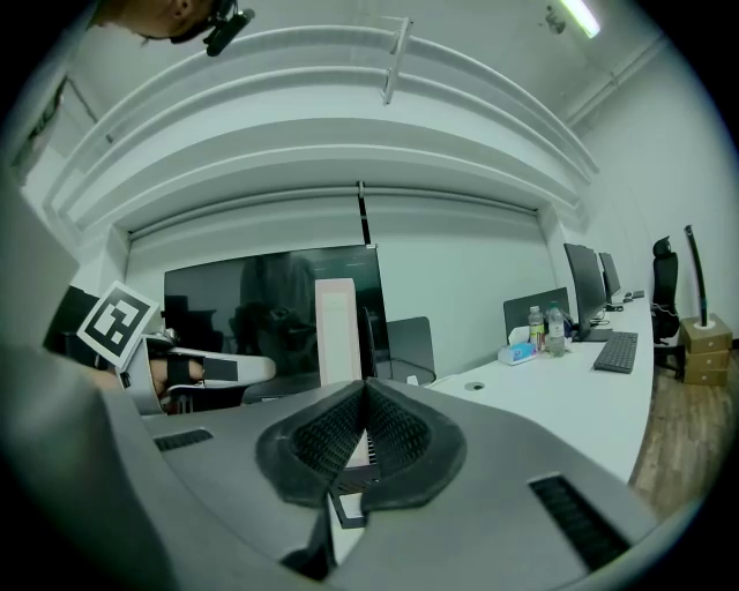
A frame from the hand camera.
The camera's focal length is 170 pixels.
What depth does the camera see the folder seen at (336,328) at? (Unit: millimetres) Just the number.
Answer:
152
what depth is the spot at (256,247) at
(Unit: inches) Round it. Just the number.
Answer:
32
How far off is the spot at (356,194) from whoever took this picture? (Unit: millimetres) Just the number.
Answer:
943
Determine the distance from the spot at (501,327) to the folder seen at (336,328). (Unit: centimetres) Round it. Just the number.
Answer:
122
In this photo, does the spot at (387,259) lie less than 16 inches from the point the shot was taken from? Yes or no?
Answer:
No.
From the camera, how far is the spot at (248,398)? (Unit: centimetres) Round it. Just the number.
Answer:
34
